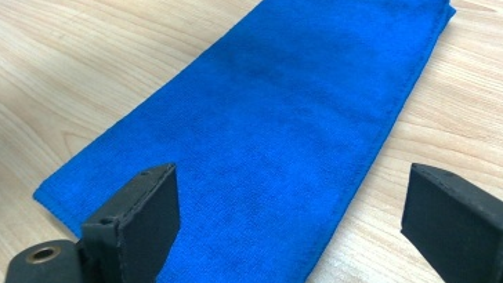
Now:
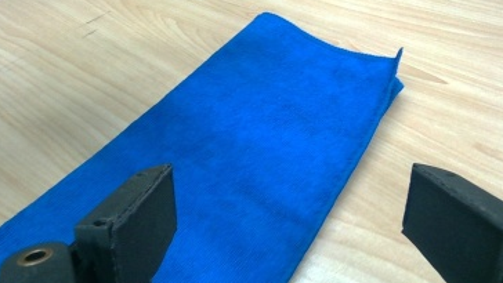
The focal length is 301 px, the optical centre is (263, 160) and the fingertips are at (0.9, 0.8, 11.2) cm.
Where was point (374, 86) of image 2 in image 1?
[428, 11]
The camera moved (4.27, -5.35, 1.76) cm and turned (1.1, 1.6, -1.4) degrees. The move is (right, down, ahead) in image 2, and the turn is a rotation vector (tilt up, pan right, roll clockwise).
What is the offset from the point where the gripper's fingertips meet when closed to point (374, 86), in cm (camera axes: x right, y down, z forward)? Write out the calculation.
Same point in image 1: (428, 11)
Lens distortion: small
Corrected for the turn = (428, 11) rotated by (-1.1, -1.6, 1.4) degrees = (419, 24)
Parallax in y = 24 - 86 = -62 px
Pixels from centre = 24 - 160 = -136 px
Depth = (focal length * move down - pixels from centre * move ahead) / parallax = (301 * (-5.35) - (-136) * 1.76) / (-62) = (-1610.35 - (-239.36)) / (-62) = -1370.99 / (-62) = 22.1 cm
Right of the camera = (x - centre x) * depth / focal length = (374 - 263) * 22.1 / 301 = 8.1 cm
Down from the camera = (y - centre y) * depth / focal length = (86 - 160) * 22.1 / 301 = -5.4 cm
From the fingertips = (right, down, depth) - fingertips = (8.1, -5.4, 22.1) - (0.9, 0.8, 11.2) = (7.2, -6.2, 10.9) cm
Between the fingers? no
